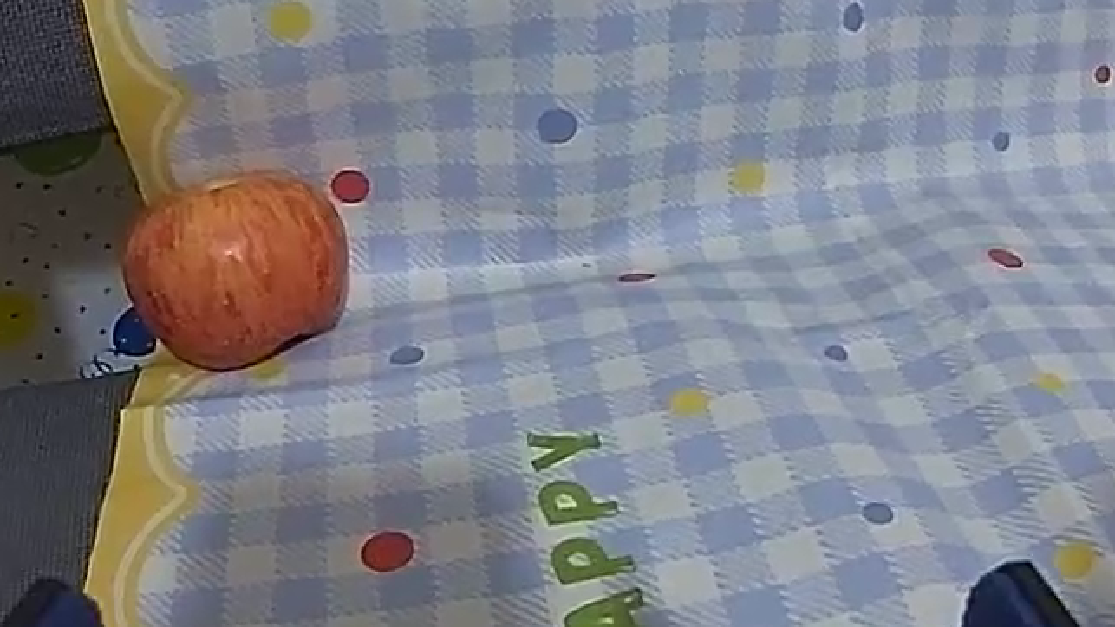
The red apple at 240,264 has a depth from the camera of 35.9cm.
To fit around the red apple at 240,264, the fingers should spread 8.0cm.
